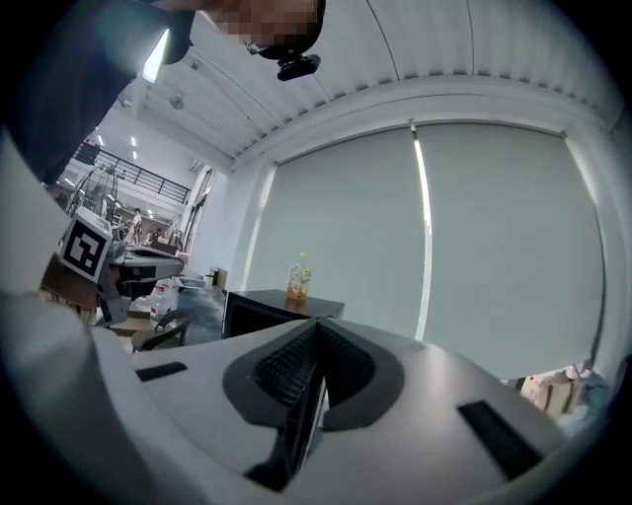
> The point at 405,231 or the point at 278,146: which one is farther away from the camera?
the point at 278,146
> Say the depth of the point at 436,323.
2.3ft
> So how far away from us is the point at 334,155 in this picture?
4.8ft
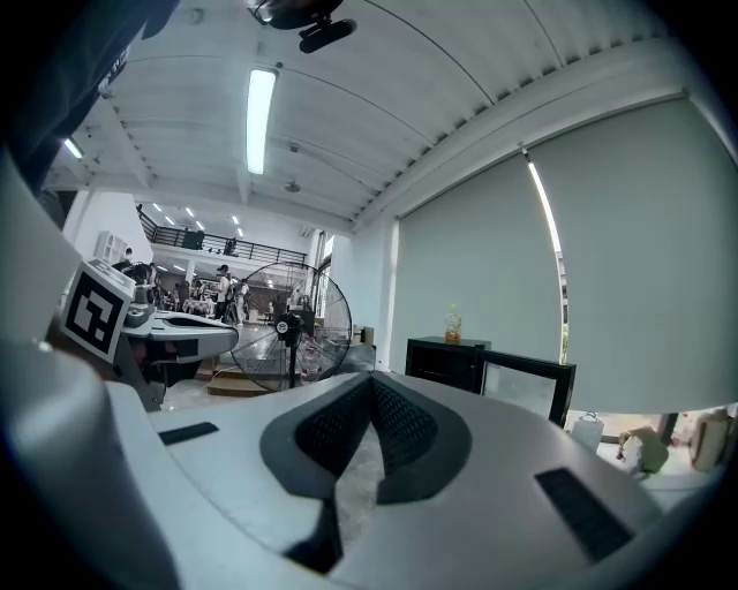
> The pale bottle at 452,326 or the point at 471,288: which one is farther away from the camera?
the point at 471,288
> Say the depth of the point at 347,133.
4.9ft
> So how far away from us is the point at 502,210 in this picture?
4.0ft
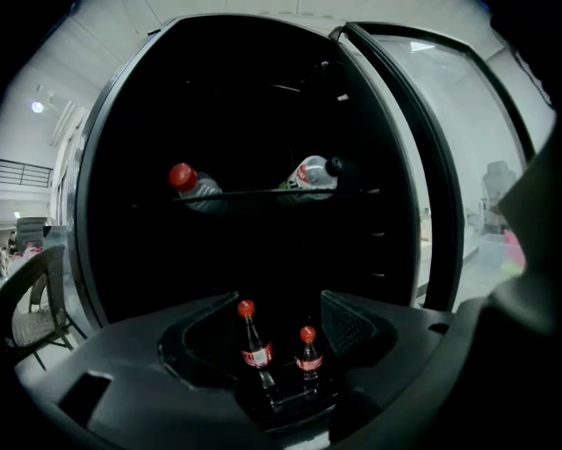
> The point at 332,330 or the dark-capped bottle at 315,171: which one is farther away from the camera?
the dark-capped bottle at 315,171
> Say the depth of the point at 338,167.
0.7ft
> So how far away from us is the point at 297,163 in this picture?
1.3ft
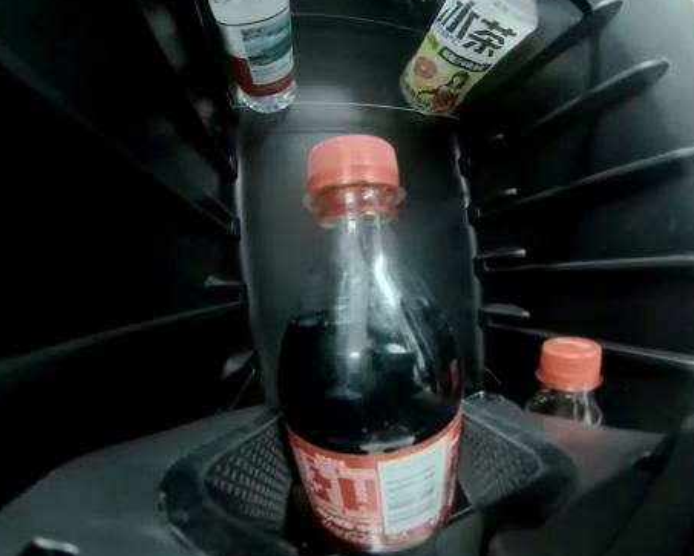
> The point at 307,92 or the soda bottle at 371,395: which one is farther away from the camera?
the point at 307,92
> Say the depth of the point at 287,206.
0.8ft
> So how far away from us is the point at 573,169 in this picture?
0.4ft
